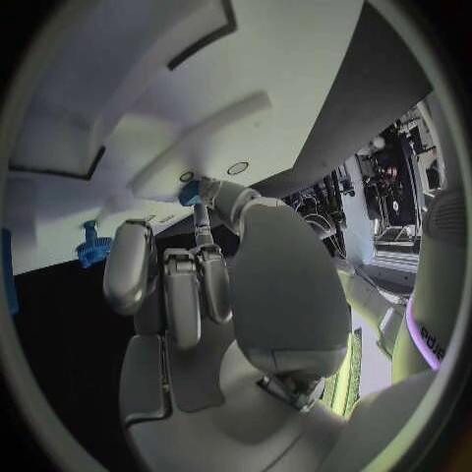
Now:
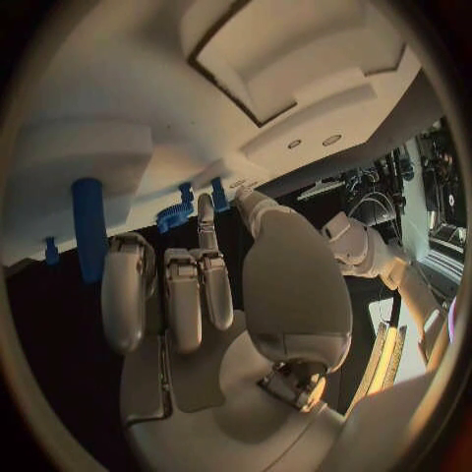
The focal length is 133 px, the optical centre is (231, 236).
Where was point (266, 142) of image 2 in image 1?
[147, 179]
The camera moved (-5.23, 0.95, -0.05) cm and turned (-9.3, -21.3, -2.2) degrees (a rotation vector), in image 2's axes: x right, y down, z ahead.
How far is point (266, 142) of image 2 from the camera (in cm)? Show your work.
Match in image 1: (147, 179)
Lens distortion: too large to triangulate
Depth by eye ≈ 8.8 cm
